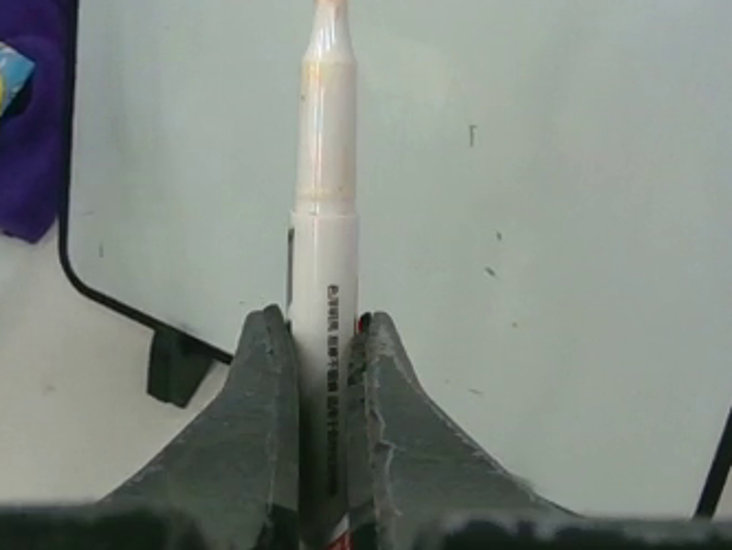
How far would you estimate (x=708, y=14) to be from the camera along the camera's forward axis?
0.27 meters

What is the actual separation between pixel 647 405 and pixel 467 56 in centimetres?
12.9

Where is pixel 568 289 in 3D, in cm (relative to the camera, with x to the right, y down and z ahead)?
(6.7, 0.4, 31.7)

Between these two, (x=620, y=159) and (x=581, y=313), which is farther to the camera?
(x=581, y=313)

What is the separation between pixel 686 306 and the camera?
298 millimetres

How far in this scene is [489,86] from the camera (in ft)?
1.01

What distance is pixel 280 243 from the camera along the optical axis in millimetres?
370

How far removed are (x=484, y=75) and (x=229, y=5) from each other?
10.5 cm

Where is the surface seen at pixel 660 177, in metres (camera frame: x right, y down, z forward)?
(0.090, -0.030, 0.290)

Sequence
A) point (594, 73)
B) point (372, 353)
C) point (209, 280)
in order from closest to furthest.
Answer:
point (372, 353), point (594, 73), point (209, 280)

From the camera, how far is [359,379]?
0.379 feet

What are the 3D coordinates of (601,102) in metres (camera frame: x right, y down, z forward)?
(0.073, -0.053, 0.293)

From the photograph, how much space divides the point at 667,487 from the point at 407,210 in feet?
0.42

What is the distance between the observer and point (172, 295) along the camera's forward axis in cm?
40.8

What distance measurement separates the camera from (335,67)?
128 millimetres

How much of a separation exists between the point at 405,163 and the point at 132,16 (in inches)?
5.22

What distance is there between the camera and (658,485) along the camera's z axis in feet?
1.06

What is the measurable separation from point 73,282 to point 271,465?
0.37 meters

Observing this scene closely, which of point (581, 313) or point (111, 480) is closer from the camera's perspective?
point (581, 313)

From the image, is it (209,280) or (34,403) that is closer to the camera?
(209,280)

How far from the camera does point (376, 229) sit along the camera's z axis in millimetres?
347

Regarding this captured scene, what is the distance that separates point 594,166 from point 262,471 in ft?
0.77

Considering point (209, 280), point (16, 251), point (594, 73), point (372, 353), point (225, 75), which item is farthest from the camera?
point (16, 251)
